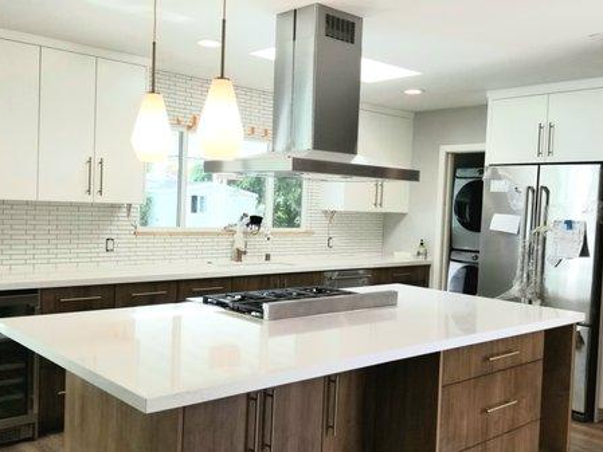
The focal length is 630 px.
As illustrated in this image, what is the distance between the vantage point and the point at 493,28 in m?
3.29

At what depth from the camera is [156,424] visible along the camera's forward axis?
6.23 feet

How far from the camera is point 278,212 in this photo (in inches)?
220

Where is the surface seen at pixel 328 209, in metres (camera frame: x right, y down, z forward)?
(0.25, -0.15, 5.83)

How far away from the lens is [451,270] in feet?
19.1

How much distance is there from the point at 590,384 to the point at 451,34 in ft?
8.54

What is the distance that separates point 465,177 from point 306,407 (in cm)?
389

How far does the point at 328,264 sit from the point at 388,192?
1.37 metres

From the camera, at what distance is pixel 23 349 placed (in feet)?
11.6

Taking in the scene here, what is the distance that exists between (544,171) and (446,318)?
213cm

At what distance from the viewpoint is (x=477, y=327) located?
2.65 m

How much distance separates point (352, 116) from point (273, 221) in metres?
2.46

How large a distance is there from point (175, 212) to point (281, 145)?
6.50ft

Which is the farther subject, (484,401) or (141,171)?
(141,171)

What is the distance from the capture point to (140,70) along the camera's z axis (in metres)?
4.23

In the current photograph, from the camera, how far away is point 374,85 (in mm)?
4897

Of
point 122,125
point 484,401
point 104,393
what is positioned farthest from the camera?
point 122,125

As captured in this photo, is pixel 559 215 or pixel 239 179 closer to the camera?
pixel 559 215

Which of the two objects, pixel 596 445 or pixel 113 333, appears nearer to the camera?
pixel 113 333

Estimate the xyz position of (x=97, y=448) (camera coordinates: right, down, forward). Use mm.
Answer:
(-714, 780, 2198)

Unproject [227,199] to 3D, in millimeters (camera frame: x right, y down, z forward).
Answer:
(-614, -223, 5209)

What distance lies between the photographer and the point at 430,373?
2.46 m

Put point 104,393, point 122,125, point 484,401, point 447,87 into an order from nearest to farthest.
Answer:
point 104,393
point 484,401
point 122,125
point 447,87
